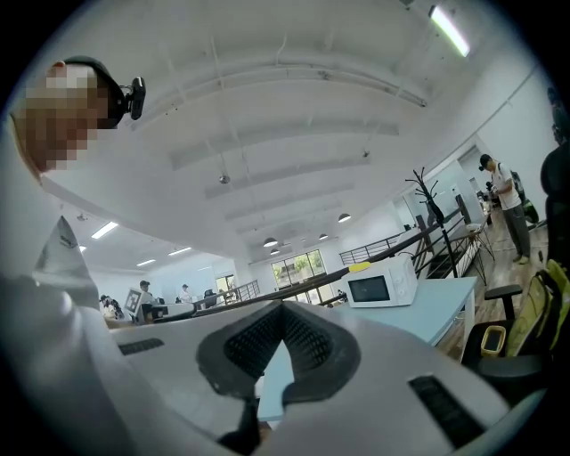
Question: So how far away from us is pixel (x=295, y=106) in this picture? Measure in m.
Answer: 1.820

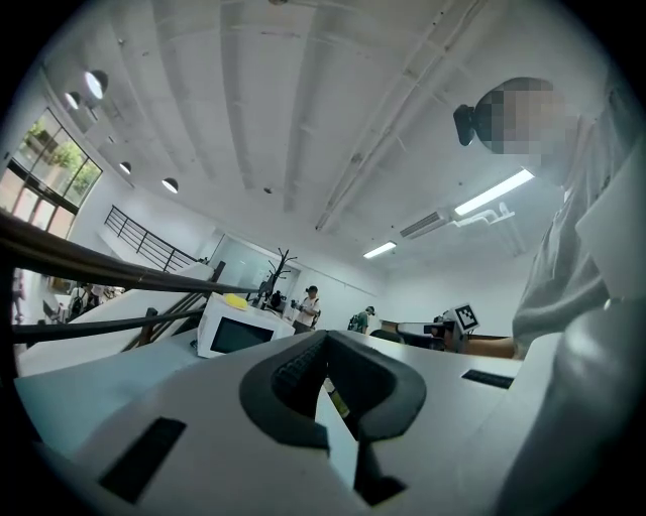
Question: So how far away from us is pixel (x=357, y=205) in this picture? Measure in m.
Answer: 3.282

